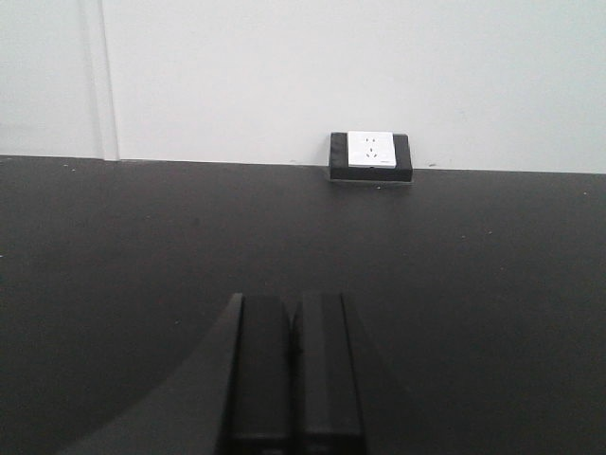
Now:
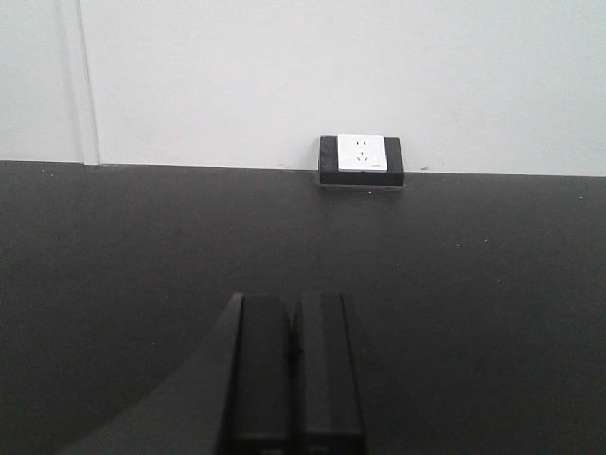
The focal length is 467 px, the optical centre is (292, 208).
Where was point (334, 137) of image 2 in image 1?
[344, 135]
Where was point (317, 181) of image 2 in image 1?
[328, 177]
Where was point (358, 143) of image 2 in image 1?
[367, 140]
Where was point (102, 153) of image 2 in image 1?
[121, 149]
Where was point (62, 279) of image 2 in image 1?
[88, 265]
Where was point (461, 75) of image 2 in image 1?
[469, 74]
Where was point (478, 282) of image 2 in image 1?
[482, 272]
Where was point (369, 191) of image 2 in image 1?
[378, 187]
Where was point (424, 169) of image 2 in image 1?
[432, 165]
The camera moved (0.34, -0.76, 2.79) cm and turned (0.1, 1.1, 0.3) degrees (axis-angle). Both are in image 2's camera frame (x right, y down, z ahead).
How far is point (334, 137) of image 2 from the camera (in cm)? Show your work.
Same point in image 1: (344, 135)
Lens distortion: small
With the camera's turn undone = (344, 135) rotated by (-0.1, -1.1, -0.3) degrees = (335, 136)
Parallax in x = 335 - 334 = 1 px, too small to triangulate
Depth: about 84.7 cm
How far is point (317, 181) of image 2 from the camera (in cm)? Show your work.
Same point in image 1: (328, 177)
Lens distortion: small
With the camera's turn undone = (328, 177) rotated by (-0.1, -1.1, -0.3) degrees = (319, 178)
Parallax in y = 178 - 181 = -3 px, too small to triangulate
Depth: about 81.5 cm
